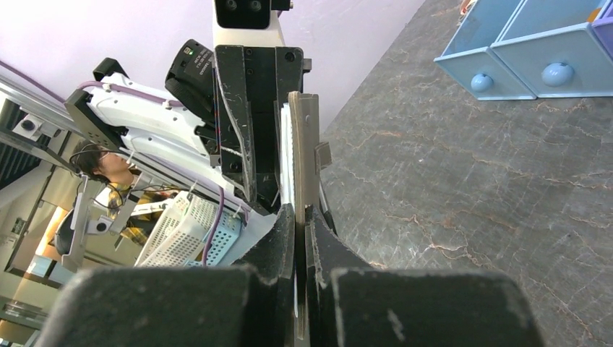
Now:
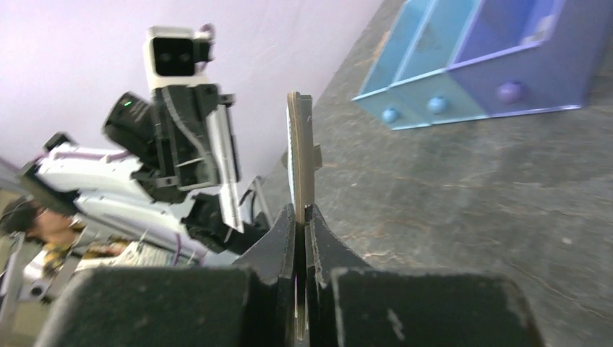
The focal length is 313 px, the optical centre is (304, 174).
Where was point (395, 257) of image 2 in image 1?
[469, 256]
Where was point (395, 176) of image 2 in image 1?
[476, 158]
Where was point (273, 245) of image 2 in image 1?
on the gripper
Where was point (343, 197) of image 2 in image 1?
[406, 173]
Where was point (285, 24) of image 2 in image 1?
out of view
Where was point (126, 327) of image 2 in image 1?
on the gripper
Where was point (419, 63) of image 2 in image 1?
[536, 17]
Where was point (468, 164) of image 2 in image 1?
[588, 156]
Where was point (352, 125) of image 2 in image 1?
[423, 89]
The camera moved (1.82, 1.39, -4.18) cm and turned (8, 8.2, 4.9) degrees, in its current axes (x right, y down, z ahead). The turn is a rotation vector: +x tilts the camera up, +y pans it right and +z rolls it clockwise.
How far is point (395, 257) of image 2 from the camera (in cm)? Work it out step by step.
Same point in image 1: (469, 256)
Lens distortion: small
Without the rotation = (469, 256) rotated by (-8, -8.2, -4.9) degrees = (429, 285)
Disparity in x = 429 - 395 = 34 px
Pixels from centre = 429 - 304 = 125 px
Depth = (focal length * move right - pixels from centre * move ahead) / disparity = (313 * 1.82 - 125 * (-4.18)) / 34 = (569.66 - (-522.5)) / 34 = 1092.16 / 34 = 32.1 cm
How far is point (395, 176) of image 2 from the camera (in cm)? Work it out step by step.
Same point in image 1: (476, 158)
Lens distortion: small
Without the rotation = (476, 158) rotated by (-8, -8.2, -4.9) degrees = (422, 190)
Disparity in x = 422 - 395 = 27 px
Pixels from centre = 422 - 304 = 118 px
Depth = (focal length * move right - pixels from centre * move ahead) / disparity = (313 * 1.82 - 118 * (-4.18)) / 27 = (569.66 - (-493.24)) / 27 = 1062.9 / 27 = 39.4 cm
